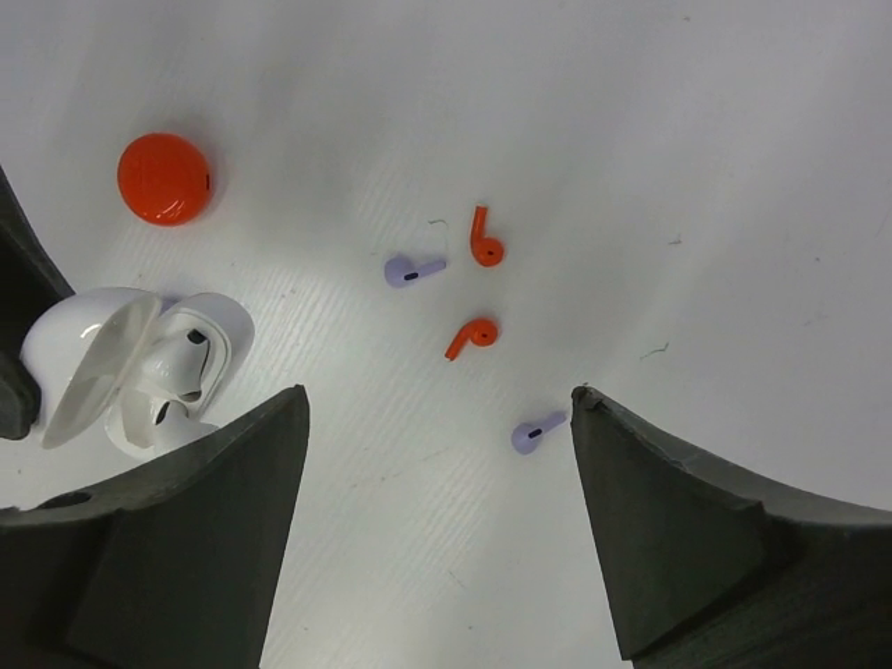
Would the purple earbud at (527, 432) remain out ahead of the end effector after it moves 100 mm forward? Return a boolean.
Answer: False
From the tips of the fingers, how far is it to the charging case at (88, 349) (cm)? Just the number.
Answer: 8.3
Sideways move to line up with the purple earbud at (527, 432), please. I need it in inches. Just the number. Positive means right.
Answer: 1.8
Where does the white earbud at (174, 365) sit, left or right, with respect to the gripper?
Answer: left
